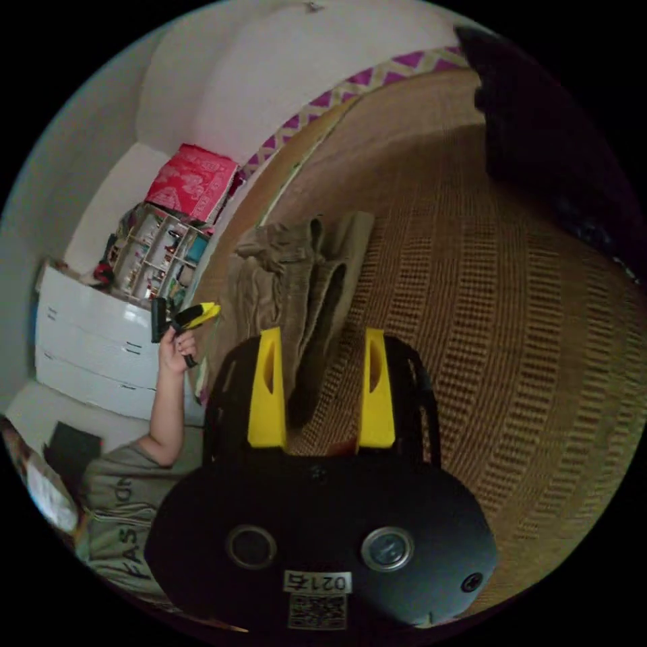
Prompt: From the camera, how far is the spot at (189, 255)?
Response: 97 in

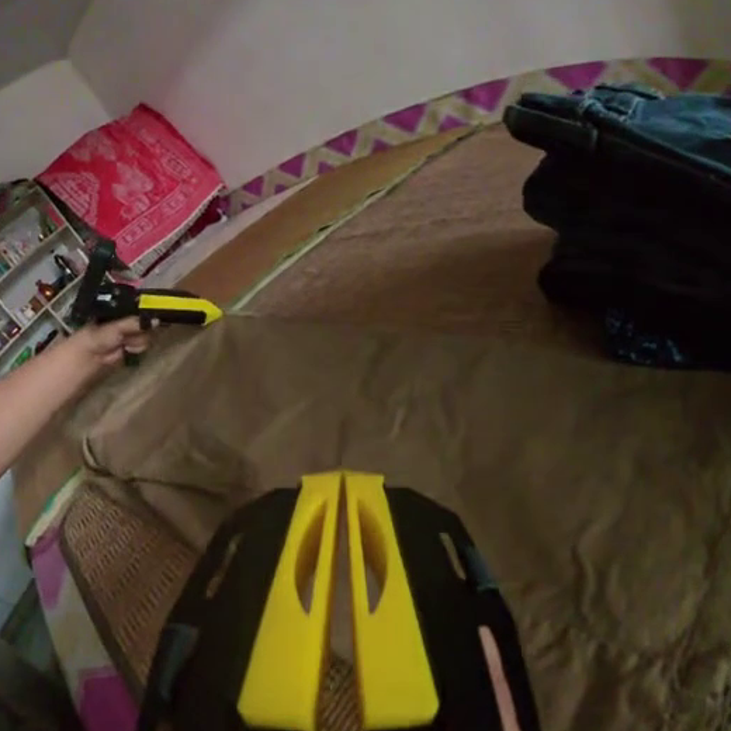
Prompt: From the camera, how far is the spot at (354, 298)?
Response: 27 in

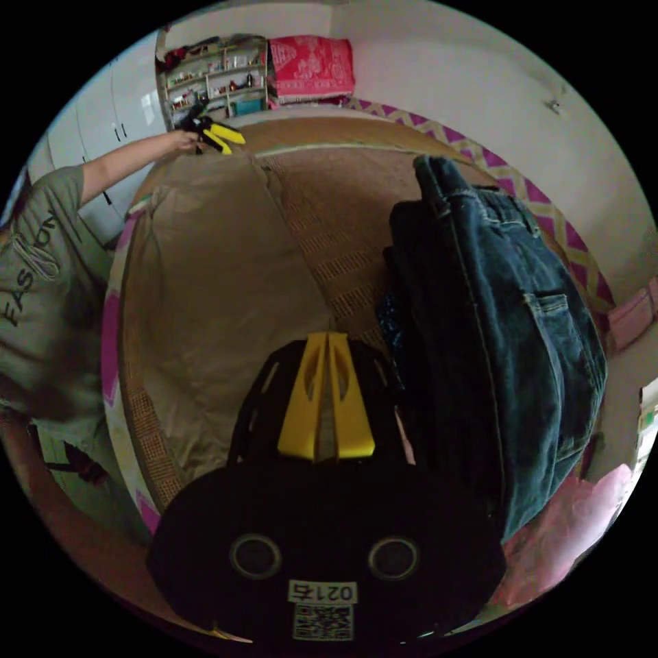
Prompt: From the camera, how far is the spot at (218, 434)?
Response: 9 in

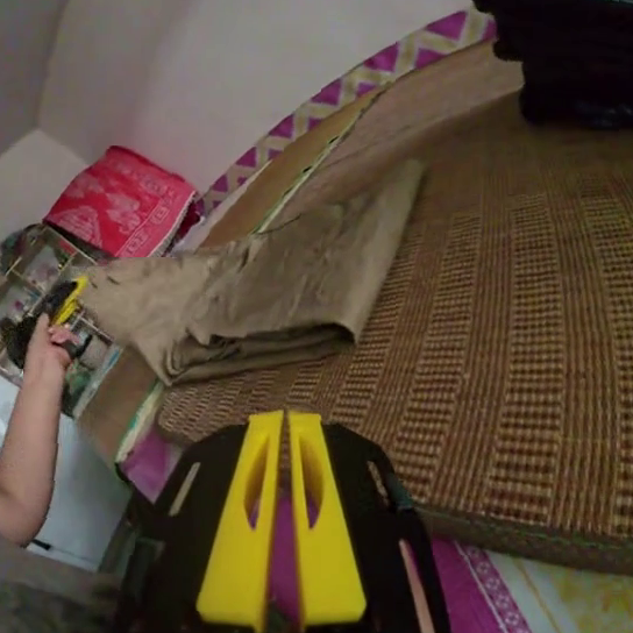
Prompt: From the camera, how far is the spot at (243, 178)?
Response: 115 in

